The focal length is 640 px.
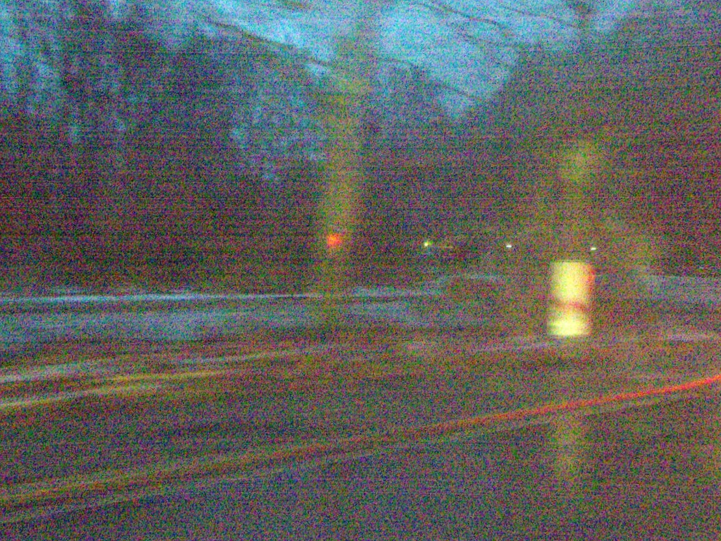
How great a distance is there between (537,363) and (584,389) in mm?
1546

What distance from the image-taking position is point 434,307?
405 inches

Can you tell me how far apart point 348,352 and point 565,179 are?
9.03 metres

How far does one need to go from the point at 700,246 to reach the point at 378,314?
51.5 metres

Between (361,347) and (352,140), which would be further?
(352,140)

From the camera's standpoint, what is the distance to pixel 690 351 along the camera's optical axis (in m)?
9.86

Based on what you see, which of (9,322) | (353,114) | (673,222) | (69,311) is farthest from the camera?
(673,222)

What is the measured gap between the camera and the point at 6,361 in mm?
6242

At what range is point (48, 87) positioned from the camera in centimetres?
760

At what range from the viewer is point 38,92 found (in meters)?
7.56

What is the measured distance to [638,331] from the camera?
10.9m

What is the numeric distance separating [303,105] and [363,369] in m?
3.62

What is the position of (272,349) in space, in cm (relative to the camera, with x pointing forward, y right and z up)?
(739, -104, -88)

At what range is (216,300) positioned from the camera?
7.94m

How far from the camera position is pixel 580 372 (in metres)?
7.95

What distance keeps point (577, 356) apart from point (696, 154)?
30.8 ft

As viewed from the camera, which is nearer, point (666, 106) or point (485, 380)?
point (485, 380)

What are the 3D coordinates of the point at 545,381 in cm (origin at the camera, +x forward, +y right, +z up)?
(725, 203, -117)

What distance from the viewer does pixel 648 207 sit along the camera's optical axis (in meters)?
12.5

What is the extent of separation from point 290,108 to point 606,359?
594 cm

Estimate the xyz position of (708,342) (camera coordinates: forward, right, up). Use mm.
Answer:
(11013, 5710, -1131)

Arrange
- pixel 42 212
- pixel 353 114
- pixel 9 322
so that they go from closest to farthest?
pixel 42 212, pixel 9 322, pixel 353 114

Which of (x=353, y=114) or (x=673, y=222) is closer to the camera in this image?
(x=353, y=114)
